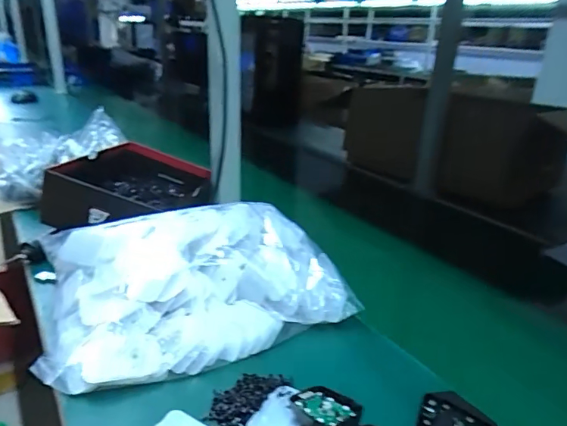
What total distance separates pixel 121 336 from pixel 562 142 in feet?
3.30

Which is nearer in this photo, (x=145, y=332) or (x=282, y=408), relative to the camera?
(x=282, y=408)

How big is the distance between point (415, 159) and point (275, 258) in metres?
0.71

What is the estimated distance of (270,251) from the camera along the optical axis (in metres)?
0.57

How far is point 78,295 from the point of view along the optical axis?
51.8 centimetres

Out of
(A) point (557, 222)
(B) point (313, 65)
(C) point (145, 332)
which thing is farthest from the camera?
(B) point (313, 65)

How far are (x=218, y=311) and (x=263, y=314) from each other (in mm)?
54

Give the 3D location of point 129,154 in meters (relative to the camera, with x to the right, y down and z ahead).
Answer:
(-0.285, -0.108, 0.858)

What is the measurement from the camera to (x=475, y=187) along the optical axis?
44.28 inches

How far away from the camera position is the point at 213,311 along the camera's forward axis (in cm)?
53.3

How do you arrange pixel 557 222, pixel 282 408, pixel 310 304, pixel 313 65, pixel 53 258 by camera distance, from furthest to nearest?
1. pixel 313 65
2. pixel 557 222
3. pixel 53 258
4. pixel 310 304
5. pixel 282 408

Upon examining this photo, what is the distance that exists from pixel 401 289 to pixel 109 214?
0.68m

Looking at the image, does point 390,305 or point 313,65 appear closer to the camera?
point 390,305

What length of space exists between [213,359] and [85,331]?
0.13m

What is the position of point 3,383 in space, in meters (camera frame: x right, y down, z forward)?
(-0.867, 0.529, 1.430)

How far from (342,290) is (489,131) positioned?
0.70 meters

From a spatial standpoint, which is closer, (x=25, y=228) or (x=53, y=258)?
(x=53, y=258)

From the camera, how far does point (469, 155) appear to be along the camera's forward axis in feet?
3.56

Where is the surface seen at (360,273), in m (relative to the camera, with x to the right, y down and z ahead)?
(0.192, 0.150, 1.098)

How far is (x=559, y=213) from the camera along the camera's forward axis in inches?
51.70

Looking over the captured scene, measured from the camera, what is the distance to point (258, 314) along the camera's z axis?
529 millimetres

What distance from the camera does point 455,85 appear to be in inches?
71.69

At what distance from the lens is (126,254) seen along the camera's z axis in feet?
1.82
